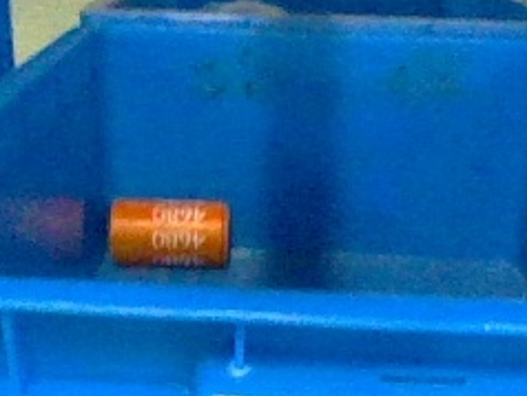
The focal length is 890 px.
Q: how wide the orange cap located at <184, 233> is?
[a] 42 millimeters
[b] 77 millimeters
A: [a] 42 millimeters
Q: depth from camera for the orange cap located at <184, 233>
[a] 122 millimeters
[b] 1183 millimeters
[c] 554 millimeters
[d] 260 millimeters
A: [c] 554 millimeters
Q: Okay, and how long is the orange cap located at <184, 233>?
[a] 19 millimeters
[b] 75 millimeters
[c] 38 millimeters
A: [b] 75 millimeters
